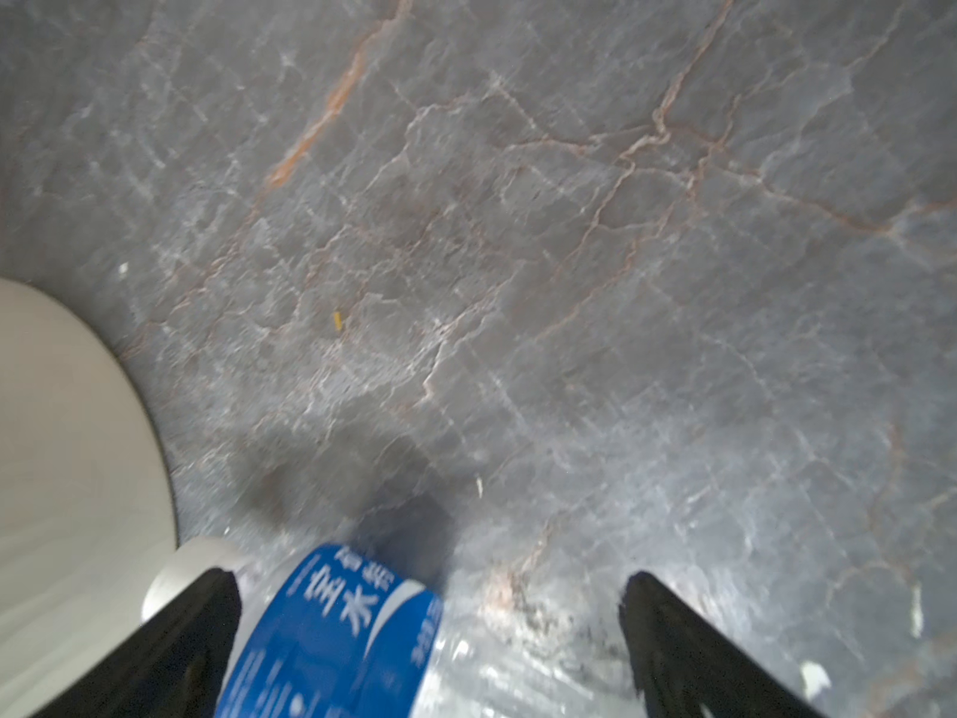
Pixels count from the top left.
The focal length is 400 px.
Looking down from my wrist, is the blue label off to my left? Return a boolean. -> True
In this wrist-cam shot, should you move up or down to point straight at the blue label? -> Down
